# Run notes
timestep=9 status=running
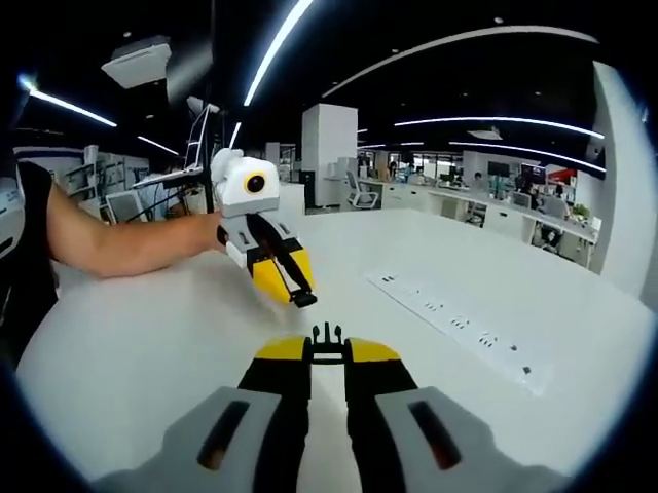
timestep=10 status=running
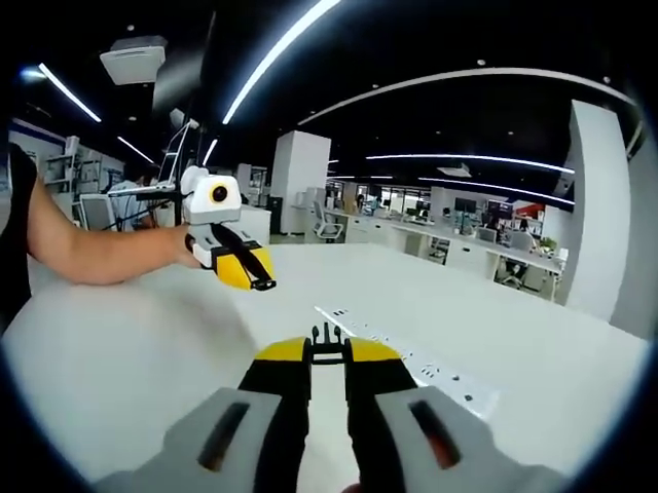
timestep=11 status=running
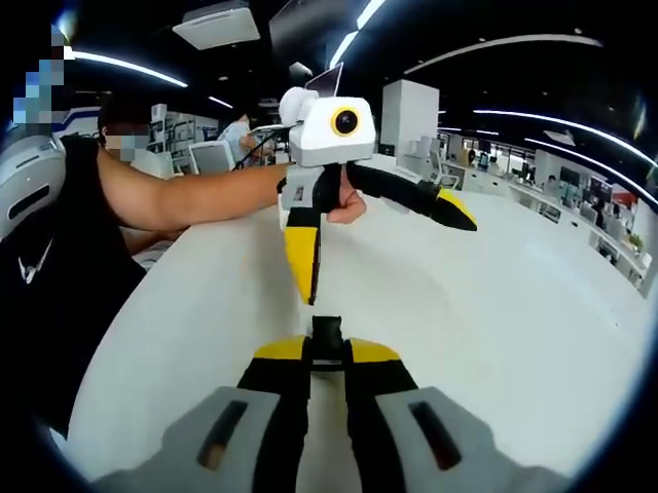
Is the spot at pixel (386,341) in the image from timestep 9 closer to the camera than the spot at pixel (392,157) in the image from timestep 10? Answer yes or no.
Yes
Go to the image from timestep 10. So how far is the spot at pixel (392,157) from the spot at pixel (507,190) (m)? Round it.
~3.1 m
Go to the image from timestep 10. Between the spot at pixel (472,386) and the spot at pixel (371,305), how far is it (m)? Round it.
~0.2 m
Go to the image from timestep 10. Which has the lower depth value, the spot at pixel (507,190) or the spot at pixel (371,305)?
The spot at pixel (371,305)
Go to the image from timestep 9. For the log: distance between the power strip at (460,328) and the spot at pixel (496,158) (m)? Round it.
~5.7 m
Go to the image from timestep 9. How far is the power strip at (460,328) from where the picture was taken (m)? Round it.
~0.2 m
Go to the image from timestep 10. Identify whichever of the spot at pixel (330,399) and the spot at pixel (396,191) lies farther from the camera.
The spot at pixel (396,191)
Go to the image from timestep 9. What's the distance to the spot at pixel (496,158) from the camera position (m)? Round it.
~3.8 m
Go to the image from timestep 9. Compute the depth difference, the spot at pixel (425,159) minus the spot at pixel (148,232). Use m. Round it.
~4.6 m
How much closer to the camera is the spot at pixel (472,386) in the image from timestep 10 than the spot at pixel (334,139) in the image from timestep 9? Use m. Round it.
4.4 m
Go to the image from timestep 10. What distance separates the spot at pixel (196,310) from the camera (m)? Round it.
~0.3 m
